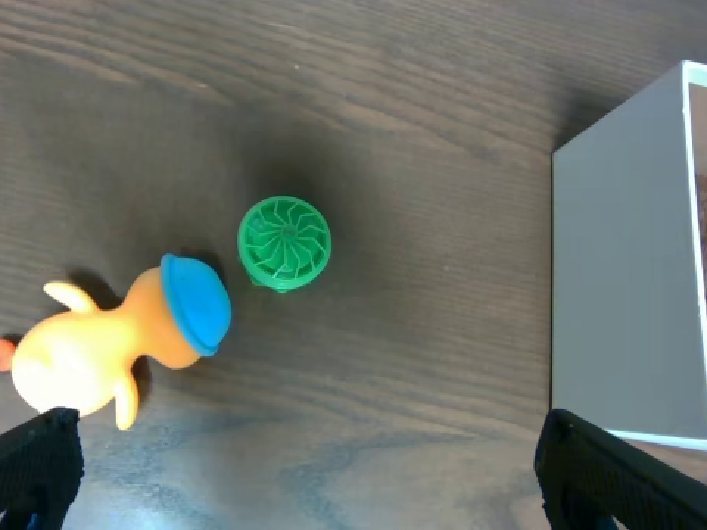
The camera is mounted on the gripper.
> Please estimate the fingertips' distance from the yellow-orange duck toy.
From the fingertips, the distance to the yellow-orange duck toy comes to 15.4 centimetres.
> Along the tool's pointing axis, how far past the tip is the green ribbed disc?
To be level with the green ribbed disc, the gripper must still advance 16.7 centimetres.
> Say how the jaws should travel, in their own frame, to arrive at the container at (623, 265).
In the tool frame, the offset from the fingertips to the container at (623, 265) is 17.0 centimetres to the right, 3.8 centimetres down and 15.4 centimetres forward.
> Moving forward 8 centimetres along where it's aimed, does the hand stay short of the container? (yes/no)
Yes.
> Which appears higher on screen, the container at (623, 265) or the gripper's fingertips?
The container at (623, 265) is higher in the photo.
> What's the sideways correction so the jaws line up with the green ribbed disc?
The sideways correction needed to align the end effector with the green ribbed disc is 0.8 centimetres to the left.
